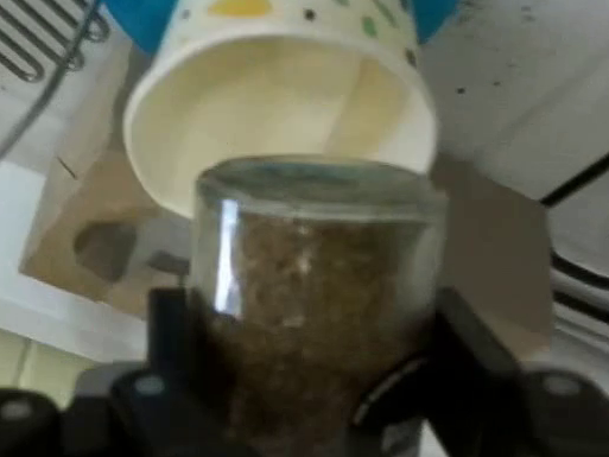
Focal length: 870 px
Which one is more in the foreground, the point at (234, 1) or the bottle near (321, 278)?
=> bottle near (321, 278)
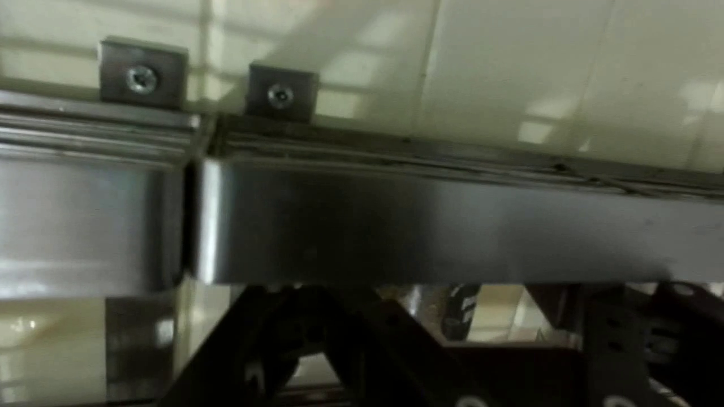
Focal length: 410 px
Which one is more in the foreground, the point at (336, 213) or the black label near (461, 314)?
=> point at (336, 213)
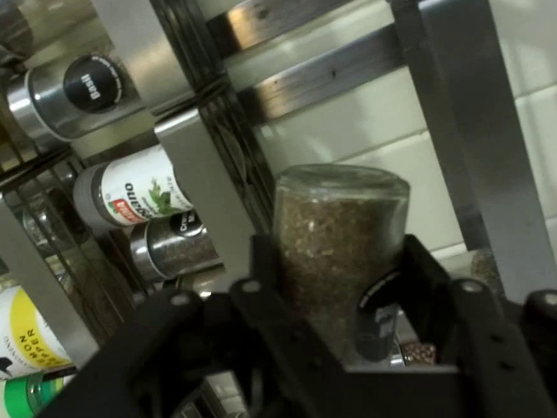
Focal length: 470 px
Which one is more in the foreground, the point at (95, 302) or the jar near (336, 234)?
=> jar near (336, 234)
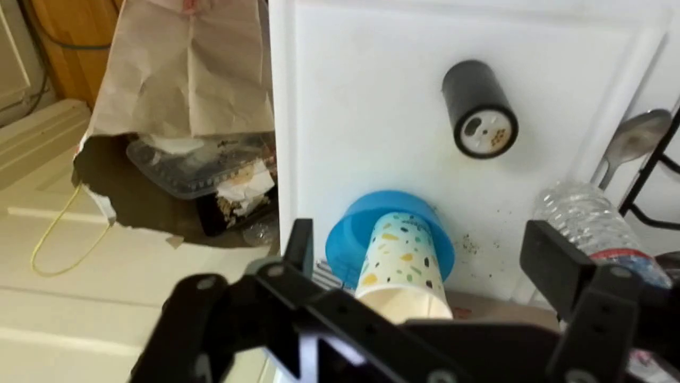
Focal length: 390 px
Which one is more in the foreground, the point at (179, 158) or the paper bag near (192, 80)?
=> paper bag near (192, 80)
